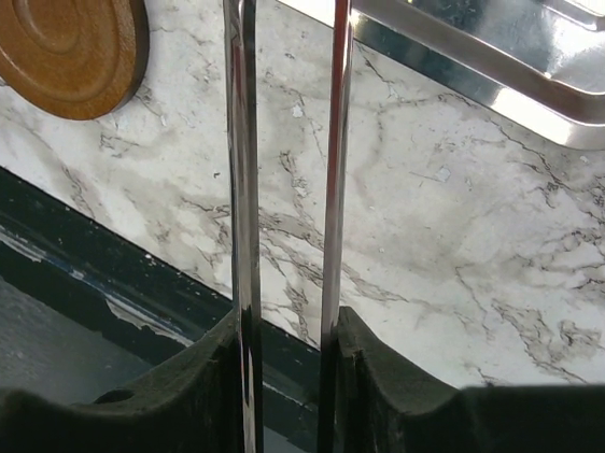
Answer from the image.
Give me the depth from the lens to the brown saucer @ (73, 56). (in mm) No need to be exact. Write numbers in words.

two hundred twenty-eight millimetres

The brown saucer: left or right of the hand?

left

